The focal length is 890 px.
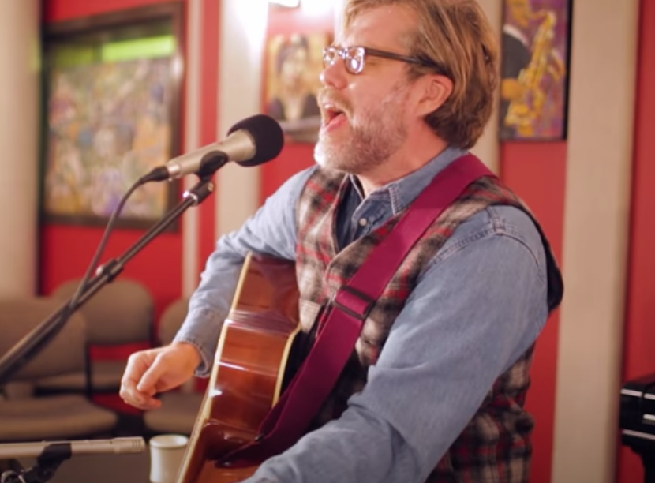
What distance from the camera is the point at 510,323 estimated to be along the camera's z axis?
1.43 metres

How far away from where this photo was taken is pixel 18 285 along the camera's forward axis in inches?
217

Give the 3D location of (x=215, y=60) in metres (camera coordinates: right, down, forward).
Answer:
(-0.59, -0.95, 4.63)

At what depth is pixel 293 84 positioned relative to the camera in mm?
4165

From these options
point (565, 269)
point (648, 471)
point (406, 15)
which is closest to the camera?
point (406, 15)

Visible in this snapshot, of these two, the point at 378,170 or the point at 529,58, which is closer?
the point at 378,170

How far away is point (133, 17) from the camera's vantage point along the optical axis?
506 cm

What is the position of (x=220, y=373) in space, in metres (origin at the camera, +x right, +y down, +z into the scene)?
(-0.21, 0.26, 1.77)

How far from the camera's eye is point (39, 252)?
19.2 ft

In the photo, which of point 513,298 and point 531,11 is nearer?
point 513,298

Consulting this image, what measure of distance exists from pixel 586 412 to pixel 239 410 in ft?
5.82

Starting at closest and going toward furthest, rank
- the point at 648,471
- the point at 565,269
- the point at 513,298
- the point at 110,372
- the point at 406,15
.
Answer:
the point at 513,298, the point at 406,15, the point at 648,471, the point at 565,269, the point at 110,372

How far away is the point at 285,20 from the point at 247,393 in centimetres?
288

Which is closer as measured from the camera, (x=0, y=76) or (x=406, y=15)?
(x=406, y=15)

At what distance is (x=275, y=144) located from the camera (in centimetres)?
164

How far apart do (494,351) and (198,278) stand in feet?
11.3

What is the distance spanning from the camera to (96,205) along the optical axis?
5396 mm

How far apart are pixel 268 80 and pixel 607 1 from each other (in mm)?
1782

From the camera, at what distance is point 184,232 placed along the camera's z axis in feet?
15.8

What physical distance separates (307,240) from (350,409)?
581mm

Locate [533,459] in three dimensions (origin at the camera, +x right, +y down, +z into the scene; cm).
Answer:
(77, 82, 334)

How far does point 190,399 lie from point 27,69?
8.88 ft

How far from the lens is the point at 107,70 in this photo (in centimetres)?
530
